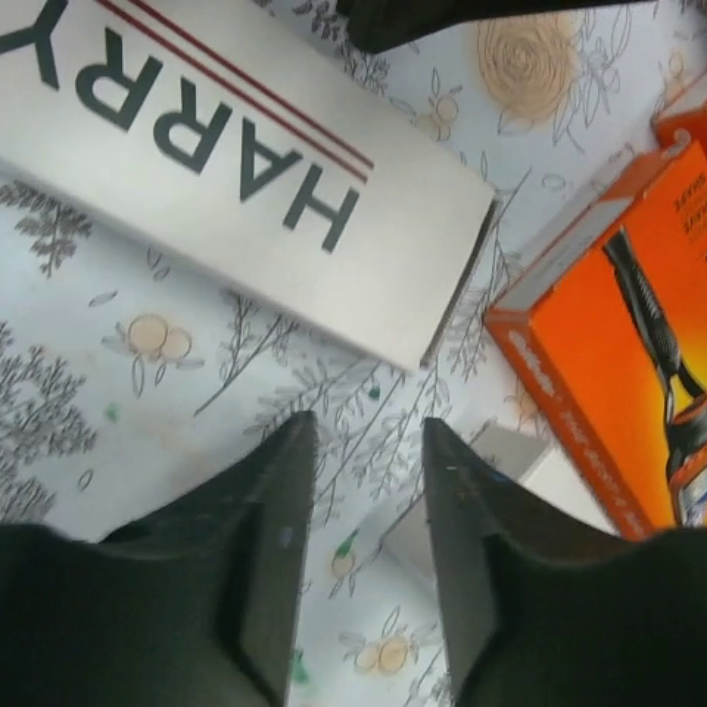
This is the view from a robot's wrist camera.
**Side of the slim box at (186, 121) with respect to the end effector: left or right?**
left

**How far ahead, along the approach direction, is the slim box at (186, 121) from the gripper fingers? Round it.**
3 cm

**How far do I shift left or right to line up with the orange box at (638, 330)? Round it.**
right: 9 cm

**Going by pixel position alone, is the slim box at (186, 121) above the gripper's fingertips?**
yes

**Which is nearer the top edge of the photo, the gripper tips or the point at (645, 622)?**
the gripper tips

